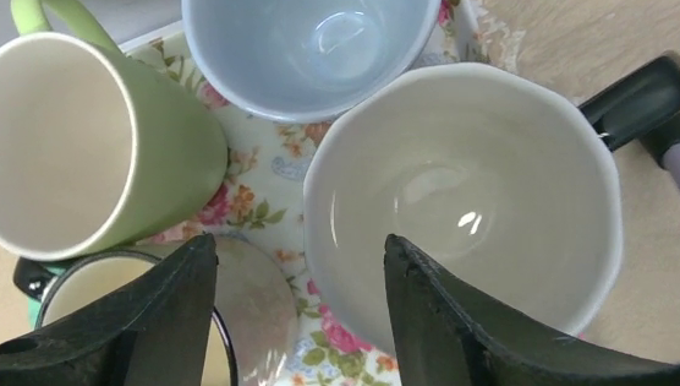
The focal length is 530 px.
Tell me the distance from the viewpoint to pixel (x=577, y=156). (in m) 0.142 meters
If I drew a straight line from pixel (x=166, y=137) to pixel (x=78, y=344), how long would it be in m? 0.132 meters
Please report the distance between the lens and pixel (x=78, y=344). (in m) 0.072 meters
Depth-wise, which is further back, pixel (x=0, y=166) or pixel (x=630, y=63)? pixel (x=630, y=63)
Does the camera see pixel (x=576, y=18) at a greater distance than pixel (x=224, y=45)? yes
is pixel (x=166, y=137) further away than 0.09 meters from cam yes
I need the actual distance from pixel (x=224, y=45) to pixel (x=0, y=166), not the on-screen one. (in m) 0.103 meters
